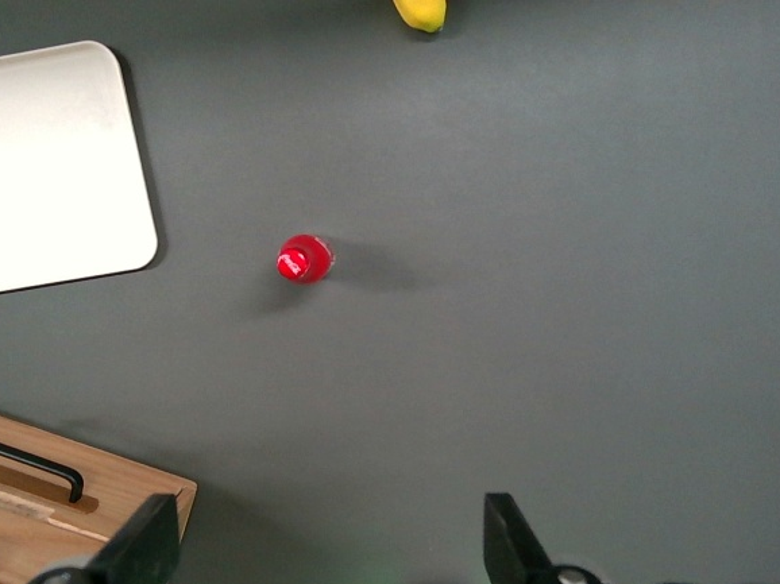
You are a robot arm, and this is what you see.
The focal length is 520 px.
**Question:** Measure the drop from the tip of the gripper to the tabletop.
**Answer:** The drop is 50.7 cm.

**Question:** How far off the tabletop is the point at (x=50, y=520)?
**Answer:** Its height is 16.3 cm.

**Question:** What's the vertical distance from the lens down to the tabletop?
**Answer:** It's 65.1 cm up.

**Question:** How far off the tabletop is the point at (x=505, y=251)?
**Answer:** Its height is 0.0 cm.

